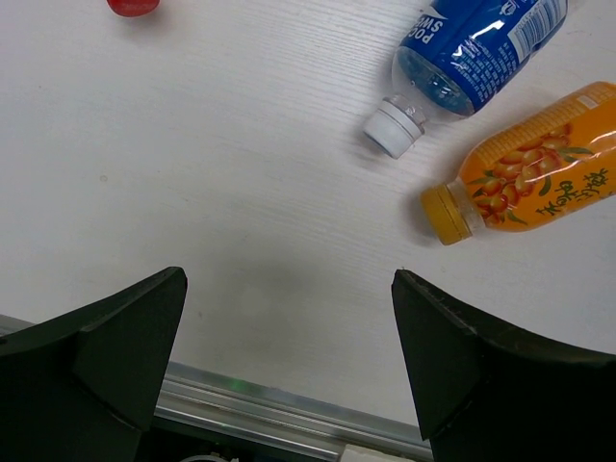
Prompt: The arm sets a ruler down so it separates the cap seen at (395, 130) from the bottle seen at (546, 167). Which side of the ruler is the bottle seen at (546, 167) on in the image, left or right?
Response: Right

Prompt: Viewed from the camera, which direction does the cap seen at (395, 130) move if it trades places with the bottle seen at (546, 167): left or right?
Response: Right

